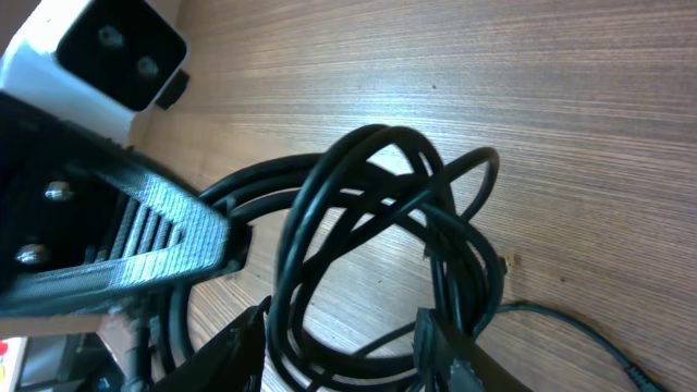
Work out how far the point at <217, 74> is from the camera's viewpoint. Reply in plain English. Close to 61.1 cm.
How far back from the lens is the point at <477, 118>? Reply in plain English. It's roughly 32.0 cm from the lens.
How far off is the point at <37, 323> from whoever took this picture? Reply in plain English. Approximately 69.1 cm.
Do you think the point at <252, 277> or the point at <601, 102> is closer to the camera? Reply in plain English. The point at <601, 102>.
